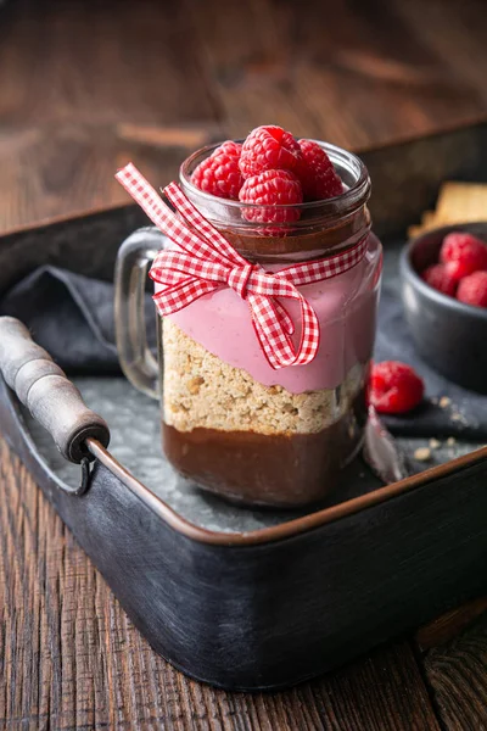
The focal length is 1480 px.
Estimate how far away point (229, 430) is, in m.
0.519
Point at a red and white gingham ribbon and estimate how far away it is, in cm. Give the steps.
Position in the image: (233, 271)
Edge pixels: (116, 176), (318, 329)
Size in pixels = √((318 - 116)² + (329 - 176)²) = 253 px
Real size ≈ 8.4 cm
Distance = focal length · real size / size in pixels = 1480 · 8.4 / 253 = 49.1 cm
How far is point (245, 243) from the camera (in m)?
0.489
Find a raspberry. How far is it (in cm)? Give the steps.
Position in the image: (272, 196)
Edge pixels: (239, 199), (302, 194)
Size in pixels = √((302 - 239)² + (199 - 194)²) = 63 px
Real size ≈ 2.1 cm
Distance = focal length · real size / size in pixels = 1480 · 2.1 / 63 = 49.3 cm
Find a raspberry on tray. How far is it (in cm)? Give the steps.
Position in the image: (395, 388)
Edge pixels: (371, 372), (419, 402)
Size in pixels = √((419 - 371)² + (402 - 372)²) = 57 px
Real size ≈ 2.2 cm
Distance = focal length · real size / size in pixels = 1480 · 2.2 / 57 = 57.1 cm
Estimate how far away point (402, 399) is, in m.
0.580
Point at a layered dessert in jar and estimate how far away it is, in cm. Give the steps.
Position in the image: (224, 342)
Edge pixels: (253, 503), (294, 138)
Size in pixels = √((294 - 253)² + (503 - 138)²) = 367 px
Real size ≈ 12.5 cm
Distance = focal length · real size / size in pixels = 1480 · 12.5 / 367 = 50.4 cm
